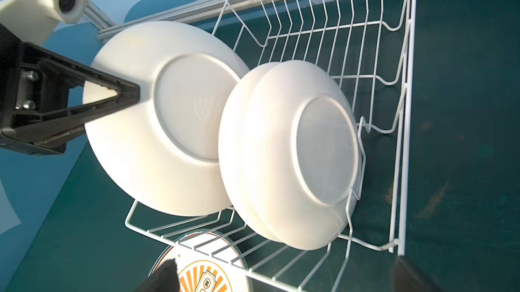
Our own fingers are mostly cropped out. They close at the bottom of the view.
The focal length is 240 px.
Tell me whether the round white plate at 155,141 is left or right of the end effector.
Easy: left.
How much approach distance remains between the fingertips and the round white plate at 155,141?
Roughly 11.4 centimetres ahead of the tips.
